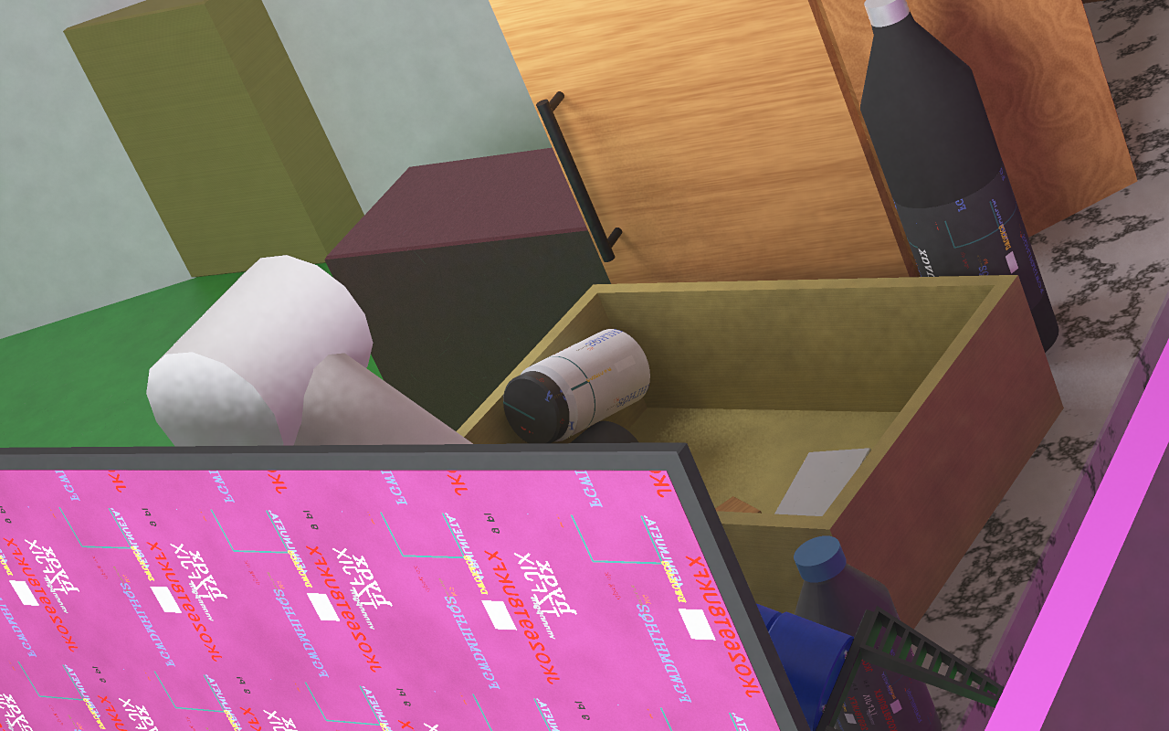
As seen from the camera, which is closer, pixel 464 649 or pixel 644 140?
pixel 464 649

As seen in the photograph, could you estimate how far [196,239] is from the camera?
5095mm

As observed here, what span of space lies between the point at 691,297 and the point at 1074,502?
37.7 centimetres

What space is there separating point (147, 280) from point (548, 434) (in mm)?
3396

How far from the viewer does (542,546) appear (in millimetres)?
1086

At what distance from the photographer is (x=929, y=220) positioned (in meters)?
1.87

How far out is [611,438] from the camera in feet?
6.38

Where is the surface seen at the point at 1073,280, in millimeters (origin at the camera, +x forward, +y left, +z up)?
(2010, -397, 69)

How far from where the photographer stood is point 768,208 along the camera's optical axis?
209.4 centimetres

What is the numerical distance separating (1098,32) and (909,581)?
88.8 cm

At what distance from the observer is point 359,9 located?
4823mm

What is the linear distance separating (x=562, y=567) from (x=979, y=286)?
0.80m

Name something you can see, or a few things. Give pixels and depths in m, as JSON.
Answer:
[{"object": "jar", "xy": [576, 387], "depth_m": 1.918}]

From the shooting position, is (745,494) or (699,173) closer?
(745,494)

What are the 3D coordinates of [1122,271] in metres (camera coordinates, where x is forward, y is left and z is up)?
(1.992, -0.434, 0.075)

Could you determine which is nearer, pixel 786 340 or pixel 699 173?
pixel 786 340

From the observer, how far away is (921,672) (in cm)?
142.1

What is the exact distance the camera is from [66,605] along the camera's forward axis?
4.318 feet
